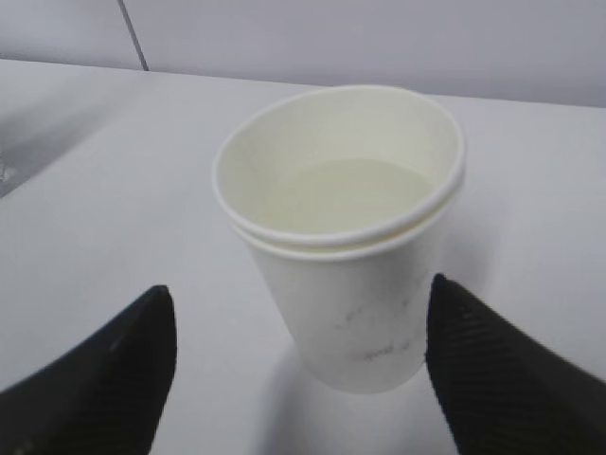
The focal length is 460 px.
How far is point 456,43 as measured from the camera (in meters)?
0.310

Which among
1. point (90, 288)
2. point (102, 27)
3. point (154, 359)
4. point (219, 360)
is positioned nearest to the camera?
point (154, 359)

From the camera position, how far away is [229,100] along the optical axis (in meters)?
0.375

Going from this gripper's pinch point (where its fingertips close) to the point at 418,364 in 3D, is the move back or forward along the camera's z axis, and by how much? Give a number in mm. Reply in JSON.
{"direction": "forward", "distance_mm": 43}

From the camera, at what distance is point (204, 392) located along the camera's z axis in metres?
0.176

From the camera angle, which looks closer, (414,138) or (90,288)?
(414,138)

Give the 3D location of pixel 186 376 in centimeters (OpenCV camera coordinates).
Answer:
(-4.6, 6.5, 18.2)

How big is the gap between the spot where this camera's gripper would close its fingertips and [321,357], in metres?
0.043

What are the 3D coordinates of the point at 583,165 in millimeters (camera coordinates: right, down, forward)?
(142, -23, 238)

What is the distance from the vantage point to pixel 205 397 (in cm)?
17.4

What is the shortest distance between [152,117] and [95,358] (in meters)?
0.320

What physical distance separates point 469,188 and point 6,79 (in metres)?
0.510

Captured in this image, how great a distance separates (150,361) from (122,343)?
0.015m

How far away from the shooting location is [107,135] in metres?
0.362

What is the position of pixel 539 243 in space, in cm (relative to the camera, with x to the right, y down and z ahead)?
(10.2, 1.4, 20.4)

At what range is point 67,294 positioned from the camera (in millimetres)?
230

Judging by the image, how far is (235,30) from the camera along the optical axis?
0.388 metres

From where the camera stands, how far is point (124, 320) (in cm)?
9.6

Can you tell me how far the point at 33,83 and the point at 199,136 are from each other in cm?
26.6

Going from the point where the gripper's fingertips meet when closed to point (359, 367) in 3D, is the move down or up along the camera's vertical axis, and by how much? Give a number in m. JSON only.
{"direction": "down", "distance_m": 0.026}

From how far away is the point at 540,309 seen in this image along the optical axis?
178 millimetres

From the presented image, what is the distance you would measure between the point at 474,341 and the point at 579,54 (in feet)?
0.845

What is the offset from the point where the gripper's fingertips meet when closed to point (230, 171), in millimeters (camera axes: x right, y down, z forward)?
(-22, -37, 21)

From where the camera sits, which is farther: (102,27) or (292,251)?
(102,27)

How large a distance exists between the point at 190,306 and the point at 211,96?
225mm

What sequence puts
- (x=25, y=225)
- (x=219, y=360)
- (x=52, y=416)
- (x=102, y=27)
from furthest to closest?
(x=102, y=27)
(x=25, y=225)
(x=219, y=360)
(x=52, y=416)

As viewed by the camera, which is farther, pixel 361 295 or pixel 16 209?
pixel 16 209
